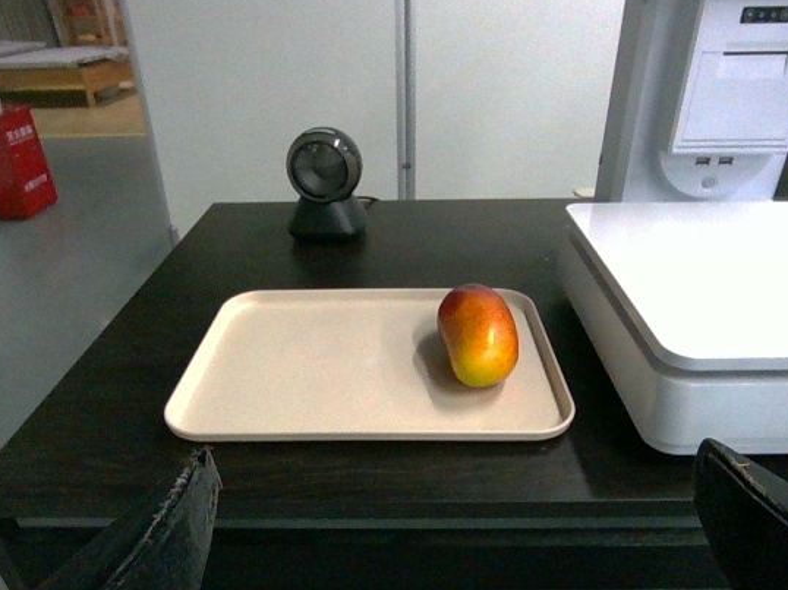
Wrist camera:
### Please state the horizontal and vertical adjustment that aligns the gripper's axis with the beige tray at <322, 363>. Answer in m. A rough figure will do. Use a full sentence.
The in-plane displacement from the gripper axis to the beige tray at <322, 363> amounts to 0.07 m left and 0.21 m down.

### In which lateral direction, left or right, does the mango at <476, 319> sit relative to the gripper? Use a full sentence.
To line up with the mango at <476, 319>, the gripper must shift right.

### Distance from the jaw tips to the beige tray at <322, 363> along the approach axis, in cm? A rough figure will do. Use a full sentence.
In the gripper's forward direction, the gap from the tips to the beige tray at <322, 363> measures 34 cm.

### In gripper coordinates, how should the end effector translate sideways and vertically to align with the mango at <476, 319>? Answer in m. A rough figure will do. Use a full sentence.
To center the mango at <476, 319> on the tool axis, the gripper moves 0.05 m right and 0.15 m down.

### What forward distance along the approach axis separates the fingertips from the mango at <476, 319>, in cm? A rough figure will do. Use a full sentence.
Moving straight along its axis, the tool tip reaches the level of the mango at <476, 319> after 32 cm.

